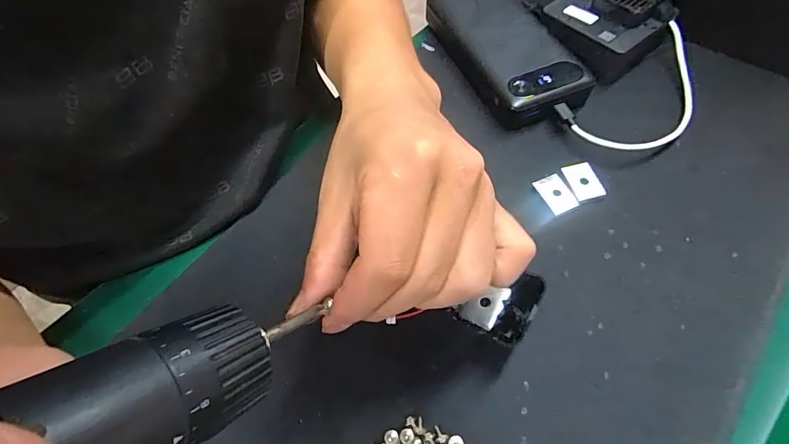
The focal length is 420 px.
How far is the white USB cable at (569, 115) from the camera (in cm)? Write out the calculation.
Endpoints: (561, 122), (682, 33)
True size ≈ 11.0 cm
Size in the image = √((682 − 561)² + (122 − 33)²) = 150 px
Distance from the camera = focal length × true size ÷ size in the image = 420 × 11.0 ÷ 150 = 30.8 cm
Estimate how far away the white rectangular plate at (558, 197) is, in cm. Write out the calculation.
Endpoints: (543, 178), (569, 211)
True size ≈ 2.9 cm
Size in the image = √((569 − 543)² + (211 − 178)²) = 42 px
Distance from the camera = focal length × true size ÷ size in the image = 420 × 2.9 ÷ 42 = 29.0 cm
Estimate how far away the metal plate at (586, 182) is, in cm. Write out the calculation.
Endpoints: (572, 164), (593, 199)
True size ≈ 2.8 cm
Size in the image = √((593 − 572)² + (199 − 164)²) = 41 px
Distance from the camera = focal length × true size ÷ size in the image = 420 × 2.8 ÷ 41 = 28.7 cm
